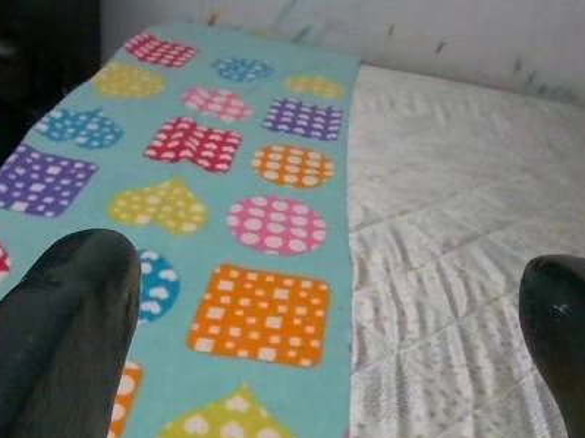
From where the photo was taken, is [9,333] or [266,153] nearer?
[9,333]

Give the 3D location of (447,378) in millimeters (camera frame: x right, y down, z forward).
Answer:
(154, 159, 591)

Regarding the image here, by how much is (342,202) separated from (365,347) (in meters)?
0.281

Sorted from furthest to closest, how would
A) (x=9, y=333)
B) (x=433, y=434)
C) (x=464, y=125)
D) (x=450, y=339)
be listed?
(x=464, y=125) → (x=450, y=339) → (x=433, y=434) → (x=9, y=333)

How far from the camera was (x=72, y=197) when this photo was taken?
0.754m

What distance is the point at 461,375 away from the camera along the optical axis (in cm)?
59.8

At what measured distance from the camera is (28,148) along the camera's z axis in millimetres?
827

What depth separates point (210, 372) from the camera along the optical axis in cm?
55.3

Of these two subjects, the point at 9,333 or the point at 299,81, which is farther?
the point at 299,81

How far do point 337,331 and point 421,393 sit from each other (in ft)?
0.347

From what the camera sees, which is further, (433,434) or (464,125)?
(464,125)

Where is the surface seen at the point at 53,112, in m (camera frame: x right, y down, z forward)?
(-0.360, -0.161, 0.912)

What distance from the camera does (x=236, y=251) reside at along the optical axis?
0.716 m

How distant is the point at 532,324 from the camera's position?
0.097 m

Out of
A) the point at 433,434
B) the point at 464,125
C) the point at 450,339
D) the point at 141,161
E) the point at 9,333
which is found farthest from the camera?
the point at 464,125

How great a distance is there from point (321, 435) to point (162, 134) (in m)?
0.561

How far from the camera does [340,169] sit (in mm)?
929

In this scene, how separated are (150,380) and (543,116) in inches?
42.21

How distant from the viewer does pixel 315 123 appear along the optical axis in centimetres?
104.5

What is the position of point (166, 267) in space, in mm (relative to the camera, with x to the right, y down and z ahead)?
(-140, 54, 670)

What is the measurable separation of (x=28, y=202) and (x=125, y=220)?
0.119 meters

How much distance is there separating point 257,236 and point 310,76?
580 mm

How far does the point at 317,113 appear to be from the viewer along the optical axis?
1.082 meters
